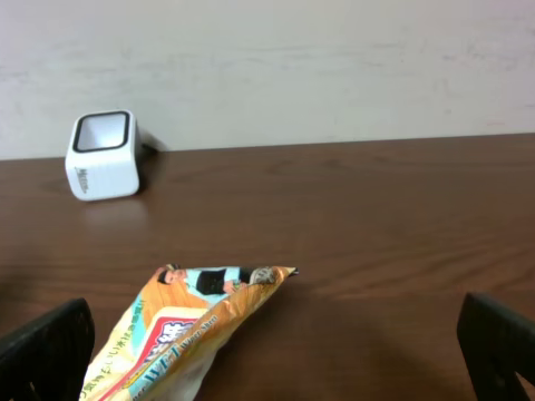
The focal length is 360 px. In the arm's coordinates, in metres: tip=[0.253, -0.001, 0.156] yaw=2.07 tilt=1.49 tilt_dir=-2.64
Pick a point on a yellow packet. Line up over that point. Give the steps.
Yellow packet: at (195, 302)
Going straight down, the gripper lands: below the image
Error right in the image ≈ -0.060 m
Error up in the image ≈ 0.119 m
Image right, in the arm's axes = (cos(yaw), sin(yaw)) = (cos(2.07), sin(2.07)) = (-0.479, 0.878)
Image up, in the arm's axes = (-sin(yaw), cos(yaw)) = (-0.878, -0.479)
Move = error right × image right + error up × image up = -0.060 × (-0.479, 0.878) + 0.119 × (-0.878, -0.479) = (-0.076, -0.110) m
Target = tip + move = (0.253, -0.001) + (-0.076, -0.110) = (0.177, -0.111) m
Distance to move = √((-0.076)² + (-0.110)²) = 0.134 m
Lined up already (within 0.02 m)? 0.134 ≥ 0.02, so no
